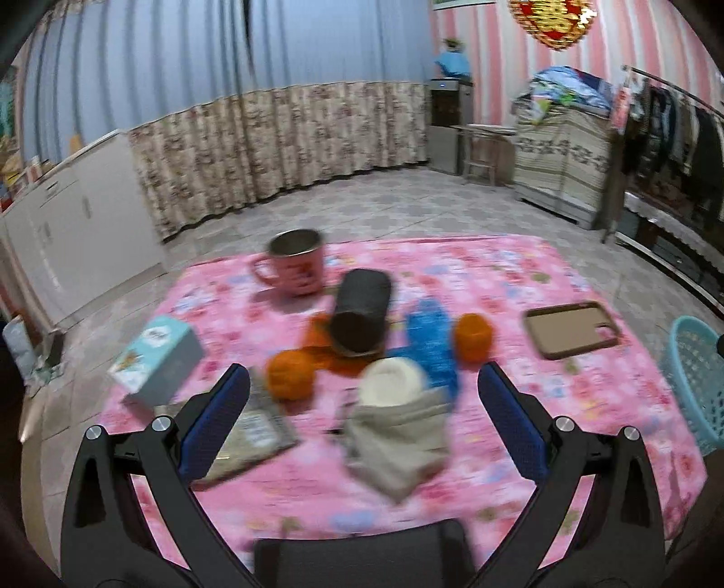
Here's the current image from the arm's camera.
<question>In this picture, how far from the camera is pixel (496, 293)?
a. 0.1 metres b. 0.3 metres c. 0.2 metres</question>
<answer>b</answer>
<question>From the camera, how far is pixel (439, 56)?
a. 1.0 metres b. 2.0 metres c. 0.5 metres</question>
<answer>b</answer>
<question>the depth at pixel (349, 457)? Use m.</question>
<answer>0.2 metres</answer>
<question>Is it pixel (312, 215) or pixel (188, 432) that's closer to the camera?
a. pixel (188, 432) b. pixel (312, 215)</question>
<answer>a</answer>
